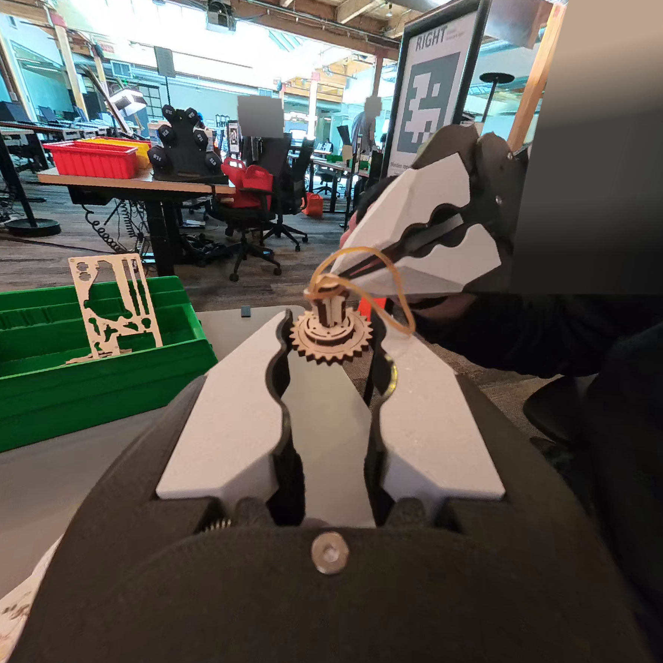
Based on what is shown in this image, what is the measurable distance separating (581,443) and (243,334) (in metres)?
0.515

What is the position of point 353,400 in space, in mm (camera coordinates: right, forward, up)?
(33, 448, -104)

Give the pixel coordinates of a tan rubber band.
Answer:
[378, 267]

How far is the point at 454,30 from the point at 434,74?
6.2 centimetres

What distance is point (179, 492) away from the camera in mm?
61

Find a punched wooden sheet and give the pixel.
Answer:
(112, 306)

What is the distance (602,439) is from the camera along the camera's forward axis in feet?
0.879

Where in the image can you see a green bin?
(69, 372)

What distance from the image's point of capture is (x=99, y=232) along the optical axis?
1.599m

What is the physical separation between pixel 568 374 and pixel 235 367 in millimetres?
421

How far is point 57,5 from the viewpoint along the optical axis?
485.5 cm

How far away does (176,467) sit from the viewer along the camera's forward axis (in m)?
0.065

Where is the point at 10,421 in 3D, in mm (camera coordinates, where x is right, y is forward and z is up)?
(-330, 309, -93)

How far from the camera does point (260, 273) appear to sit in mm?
2607

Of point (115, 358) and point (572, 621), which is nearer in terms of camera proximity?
point (572, 621)

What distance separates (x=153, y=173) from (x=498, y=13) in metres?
4.992

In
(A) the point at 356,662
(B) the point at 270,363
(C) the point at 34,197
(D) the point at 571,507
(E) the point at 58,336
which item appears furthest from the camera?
(C) the point at 34,197

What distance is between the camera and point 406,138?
68.6 centimetres

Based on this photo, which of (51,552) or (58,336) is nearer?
(51,552)

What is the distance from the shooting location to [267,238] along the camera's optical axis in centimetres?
347.9
